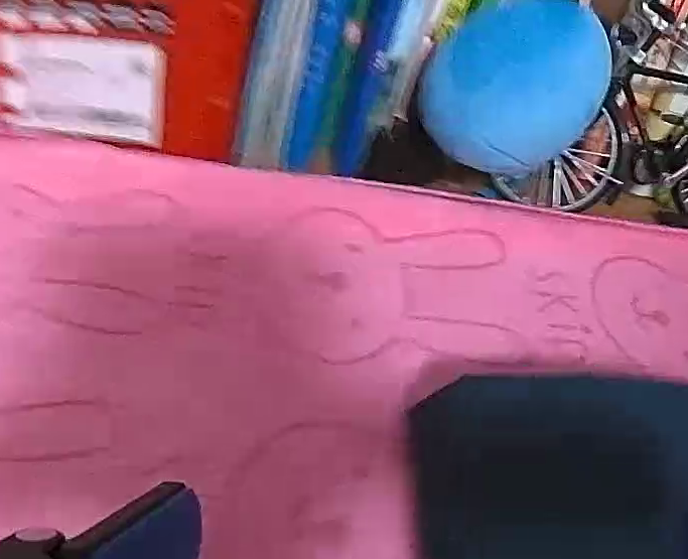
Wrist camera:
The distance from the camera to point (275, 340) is 23.4 cm.
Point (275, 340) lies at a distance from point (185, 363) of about 3.0 cm.
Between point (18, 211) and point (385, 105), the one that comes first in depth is point (18, 211).
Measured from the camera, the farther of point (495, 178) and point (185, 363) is point (495, 178).
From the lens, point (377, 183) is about 30.5 cm away.
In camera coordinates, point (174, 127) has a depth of 28.7 cm.
